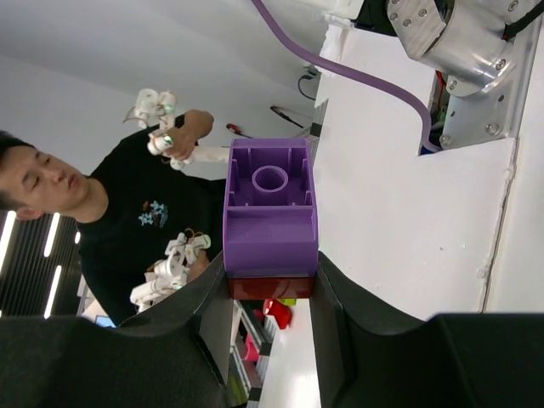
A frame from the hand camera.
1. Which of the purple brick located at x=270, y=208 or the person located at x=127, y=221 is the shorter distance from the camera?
The purple brick is closer to the camera.
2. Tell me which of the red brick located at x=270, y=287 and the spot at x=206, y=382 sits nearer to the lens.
The spot at x=206, y=382, I think.
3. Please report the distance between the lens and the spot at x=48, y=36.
Looks like 1.605m.
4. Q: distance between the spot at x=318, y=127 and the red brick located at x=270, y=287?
roughly 0.725m
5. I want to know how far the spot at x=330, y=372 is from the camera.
Its depth is about 0.090m.
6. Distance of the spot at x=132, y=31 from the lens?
1.440m from the camera.
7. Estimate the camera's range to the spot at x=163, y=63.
About 1.645m.
